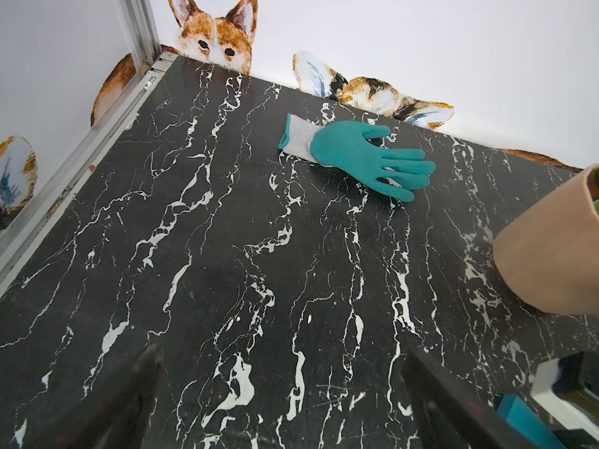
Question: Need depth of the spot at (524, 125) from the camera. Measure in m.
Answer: The spot at (524, 125) sits 0.46 m from the camera.

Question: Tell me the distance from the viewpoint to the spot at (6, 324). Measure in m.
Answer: The spot at (6, 324) appears at a camera distance of 0.21 m.

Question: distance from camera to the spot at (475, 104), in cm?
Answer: Looking through the camera, the spot at (475, 104) is about 45 cm away.

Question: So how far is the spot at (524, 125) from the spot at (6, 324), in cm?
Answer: Between the spot at (524, 125) and the spot at (6, 324), the distance is 74 cm.

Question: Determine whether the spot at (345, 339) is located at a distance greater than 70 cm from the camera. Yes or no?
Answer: No

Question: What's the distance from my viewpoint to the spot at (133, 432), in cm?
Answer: From where the picture was taken, the spot at (133, 432) is about 8 cm away.

